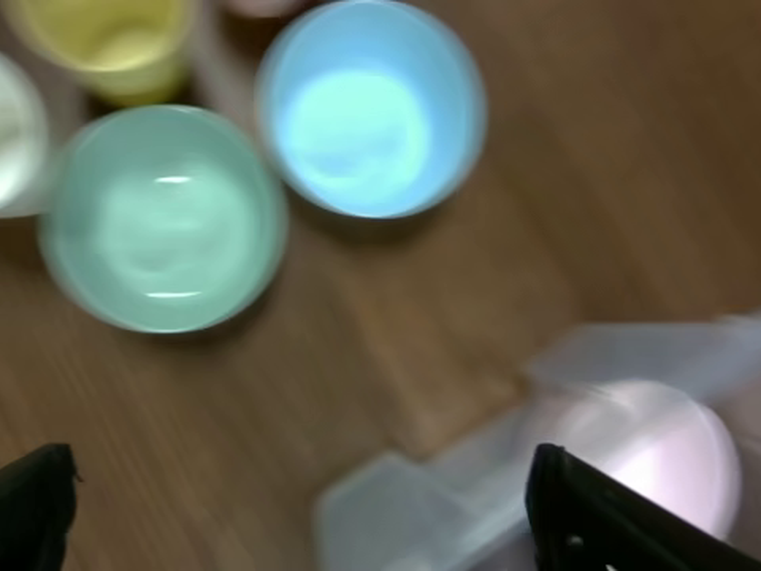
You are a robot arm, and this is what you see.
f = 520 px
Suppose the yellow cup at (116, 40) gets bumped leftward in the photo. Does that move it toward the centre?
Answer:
no
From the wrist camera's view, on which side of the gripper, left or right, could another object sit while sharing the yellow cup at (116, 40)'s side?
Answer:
left
